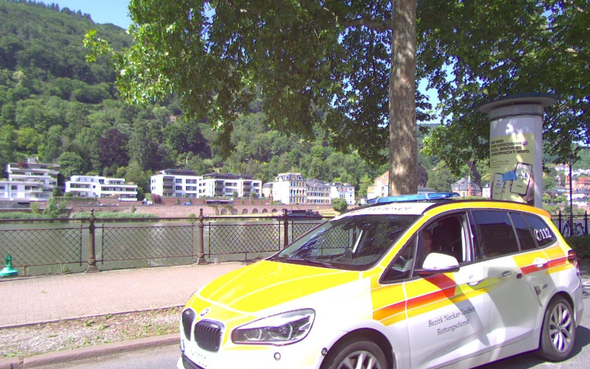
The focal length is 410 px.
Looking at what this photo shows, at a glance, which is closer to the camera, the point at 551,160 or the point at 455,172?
the point at 551,160

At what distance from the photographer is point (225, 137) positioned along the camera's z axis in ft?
33.3

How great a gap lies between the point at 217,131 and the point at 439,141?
15.5 meters

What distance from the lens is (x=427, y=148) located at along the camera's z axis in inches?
904

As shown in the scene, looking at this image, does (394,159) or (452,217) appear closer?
(452,217)

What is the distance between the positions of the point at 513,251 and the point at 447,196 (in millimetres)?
819

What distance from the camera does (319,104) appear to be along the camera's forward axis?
8223mm

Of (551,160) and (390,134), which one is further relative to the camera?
(551,160)

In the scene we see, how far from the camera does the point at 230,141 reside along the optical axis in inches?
392

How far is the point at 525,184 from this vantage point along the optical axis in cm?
1125

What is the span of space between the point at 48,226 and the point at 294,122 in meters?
10.3

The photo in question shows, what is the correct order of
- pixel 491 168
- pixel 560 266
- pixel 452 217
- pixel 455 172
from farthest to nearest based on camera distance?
pixel 455 172 → pixel 491 168 → pixel 560 266 → pixel 452 217

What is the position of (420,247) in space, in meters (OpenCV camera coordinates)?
(1.08, 0.53, 3.70)

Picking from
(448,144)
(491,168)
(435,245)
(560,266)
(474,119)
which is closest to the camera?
(435,245)

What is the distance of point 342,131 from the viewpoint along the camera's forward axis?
55.8ft

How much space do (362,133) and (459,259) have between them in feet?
49.0

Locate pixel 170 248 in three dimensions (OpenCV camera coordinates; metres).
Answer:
(-2.93, 1.44, 9.46)

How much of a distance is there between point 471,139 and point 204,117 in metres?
14.7

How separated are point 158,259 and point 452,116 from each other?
58.8 ft

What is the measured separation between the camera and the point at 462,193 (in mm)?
4536

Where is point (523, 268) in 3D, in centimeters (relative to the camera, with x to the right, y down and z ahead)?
(217, 78, 414)

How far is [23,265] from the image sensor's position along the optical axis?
8234 millimetres

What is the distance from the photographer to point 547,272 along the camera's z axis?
4519mm
